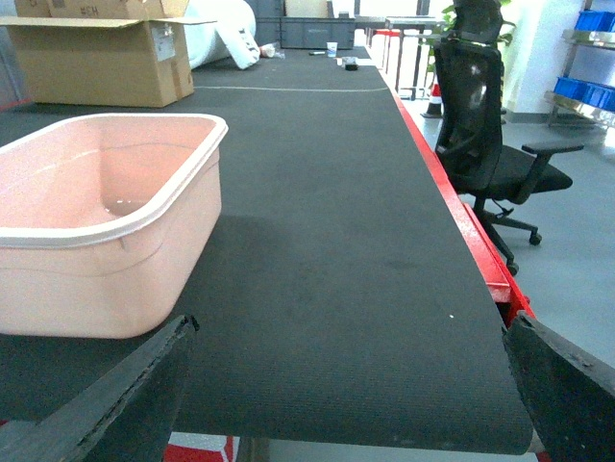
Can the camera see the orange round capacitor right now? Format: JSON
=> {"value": false}
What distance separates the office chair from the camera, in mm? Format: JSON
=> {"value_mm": 1648}
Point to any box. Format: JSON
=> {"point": [107, 250]}
